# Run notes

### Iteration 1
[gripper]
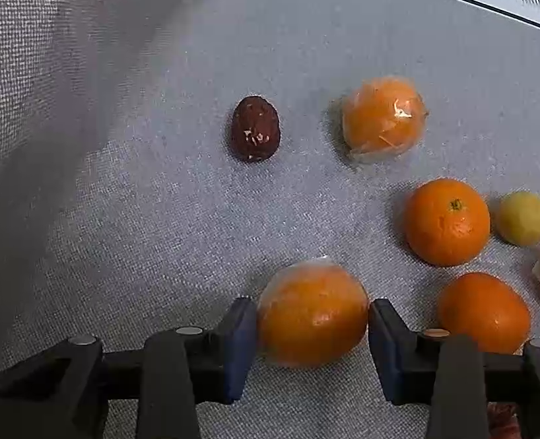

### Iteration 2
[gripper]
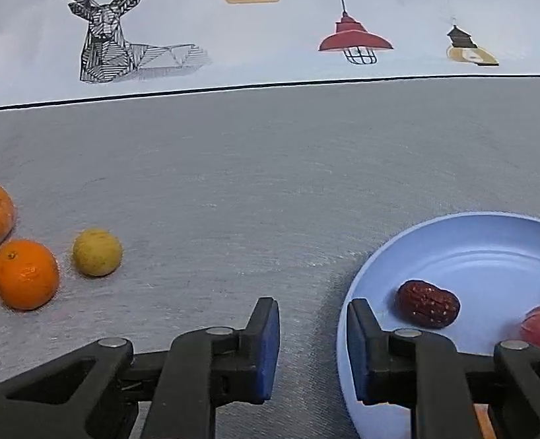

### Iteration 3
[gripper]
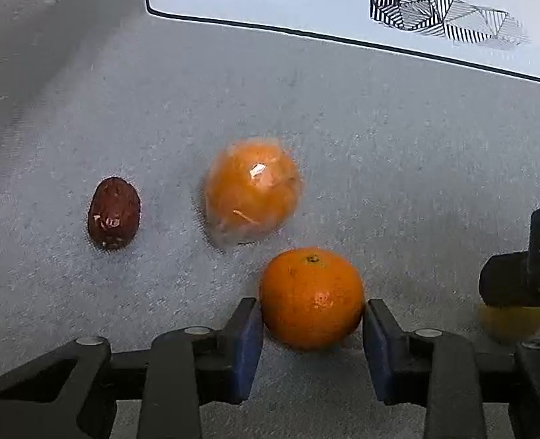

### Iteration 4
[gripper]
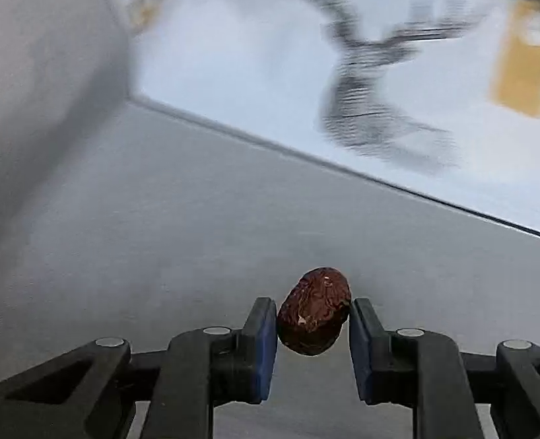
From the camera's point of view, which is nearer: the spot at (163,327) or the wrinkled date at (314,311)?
The wrinkled date at (314,311).
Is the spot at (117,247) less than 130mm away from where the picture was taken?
Nope.
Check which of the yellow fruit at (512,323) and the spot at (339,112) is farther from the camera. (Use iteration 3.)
The spot at (339,112).
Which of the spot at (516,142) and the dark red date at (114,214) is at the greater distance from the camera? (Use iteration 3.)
The spot at (516,142).
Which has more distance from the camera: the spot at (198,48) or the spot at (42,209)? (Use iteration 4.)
The spot at (198,48).
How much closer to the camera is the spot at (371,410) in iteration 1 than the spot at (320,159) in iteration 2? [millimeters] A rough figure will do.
170mm.
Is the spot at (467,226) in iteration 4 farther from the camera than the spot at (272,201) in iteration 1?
Yep.
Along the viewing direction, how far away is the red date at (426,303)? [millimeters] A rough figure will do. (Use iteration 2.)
Approx. 231mm.
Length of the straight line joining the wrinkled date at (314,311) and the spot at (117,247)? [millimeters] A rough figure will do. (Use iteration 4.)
Approx. 186mm.
